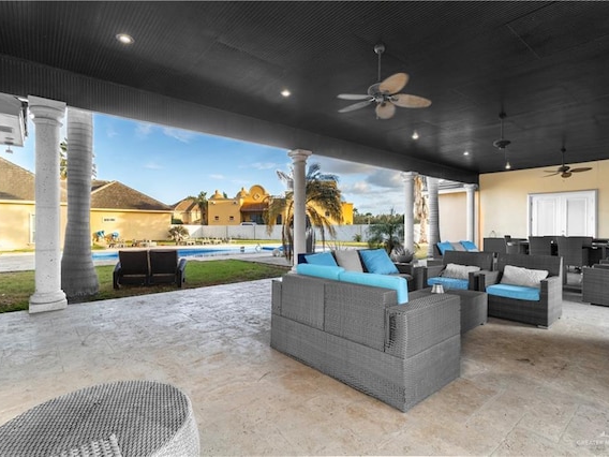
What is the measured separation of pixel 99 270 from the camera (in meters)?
9.04

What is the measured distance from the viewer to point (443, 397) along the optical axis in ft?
7.92

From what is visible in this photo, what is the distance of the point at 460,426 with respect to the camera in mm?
2067

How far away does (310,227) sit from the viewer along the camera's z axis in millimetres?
9963

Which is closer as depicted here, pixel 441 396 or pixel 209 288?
pixel 441 396

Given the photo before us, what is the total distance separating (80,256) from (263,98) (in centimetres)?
420

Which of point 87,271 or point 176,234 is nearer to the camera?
point 87,271

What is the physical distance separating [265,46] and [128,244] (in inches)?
586

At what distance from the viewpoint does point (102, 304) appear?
5123 mm

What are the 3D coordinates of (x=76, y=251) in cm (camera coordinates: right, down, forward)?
(-396, 40, 551)

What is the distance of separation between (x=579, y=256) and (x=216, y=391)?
8910 millimetres

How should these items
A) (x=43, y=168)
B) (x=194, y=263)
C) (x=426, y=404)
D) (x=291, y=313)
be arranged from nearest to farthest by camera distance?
1. (x=426, y=404)
2. (x=291, y=313)
3. (x=43, y=168)
4. (x=194, y=263)

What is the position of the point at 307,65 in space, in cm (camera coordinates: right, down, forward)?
(3, -219, 438)

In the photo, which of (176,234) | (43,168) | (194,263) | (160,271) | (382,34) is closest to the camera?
(382,34)

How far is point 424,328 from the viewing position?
234 cm

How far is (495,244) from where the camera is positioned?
30.4 ft

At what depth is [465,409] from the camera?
89.0 inches

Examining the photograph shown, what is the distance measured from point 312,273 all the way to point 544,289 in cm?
308

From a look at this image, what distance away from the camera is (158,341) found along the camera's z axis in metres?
3.53

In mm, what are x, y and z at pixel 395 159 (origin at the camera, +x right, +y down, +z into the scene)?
(2699, -2073, 9823)

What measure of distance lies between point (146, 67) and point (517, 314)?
599 cm

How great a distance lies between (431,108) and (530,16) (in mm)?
2671

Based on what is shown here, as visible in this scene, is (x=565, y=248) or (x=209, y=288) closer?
(x=209, y=288)
